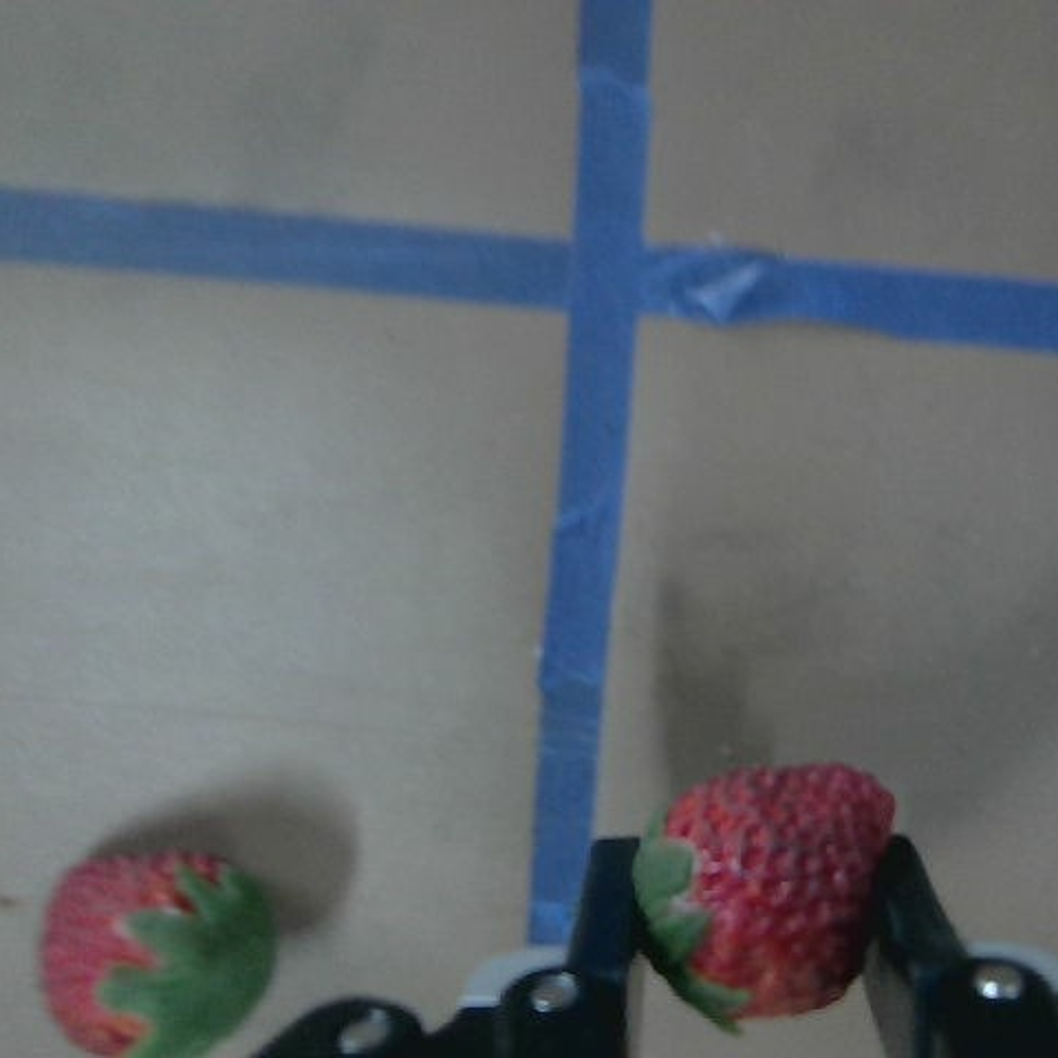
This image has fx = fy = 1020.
How much jaw opening does the strawberry at column 752, row 876 require? Roughly is fine.
Maybe 1 inch.
